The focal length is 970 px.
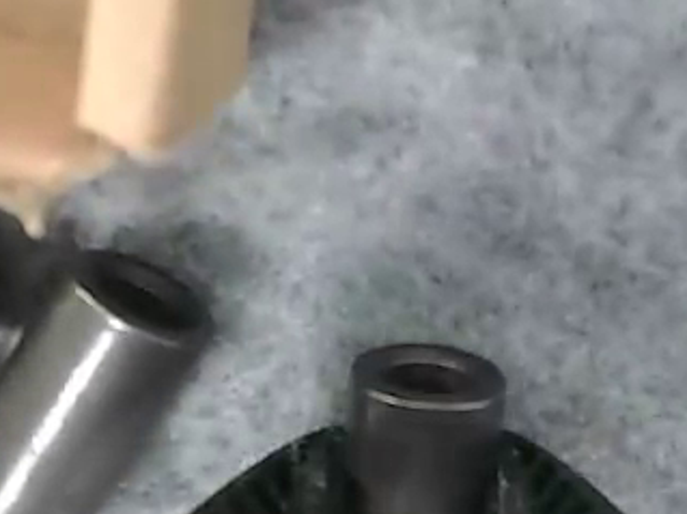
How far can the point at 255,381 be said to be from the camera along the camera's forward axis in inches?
4.86

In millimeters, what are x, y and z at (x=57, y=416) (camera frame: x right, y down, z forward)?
(-30, 17, 109)

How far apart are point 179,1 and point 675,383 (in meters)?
0.078

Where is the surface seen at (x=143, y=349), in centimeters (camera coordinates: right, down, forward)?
(-2.1, 1.0, 10.6)

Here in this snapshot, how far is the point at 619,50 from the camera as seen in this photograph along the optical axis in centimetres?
10.8

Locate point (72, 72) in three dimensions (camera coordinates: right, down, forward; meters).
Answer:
(-0.025, -0.017, 0.095)

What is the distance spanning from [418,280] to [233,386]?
0.027m

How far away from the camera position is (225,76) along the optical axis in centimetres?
8.6

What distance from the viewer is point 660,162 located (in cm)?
11.1

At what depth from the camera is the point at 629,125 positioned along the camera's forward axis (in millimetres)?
110

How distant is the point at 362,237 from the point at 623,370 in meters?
0.036

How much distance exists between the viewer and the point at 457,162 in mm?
114

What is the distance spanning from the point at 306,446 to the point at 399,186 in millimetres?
34

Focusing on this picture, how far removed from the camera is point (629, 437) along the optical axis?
0.119 m

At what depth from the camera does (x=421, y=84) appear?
112mm

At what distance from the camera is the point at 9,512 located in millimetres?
112
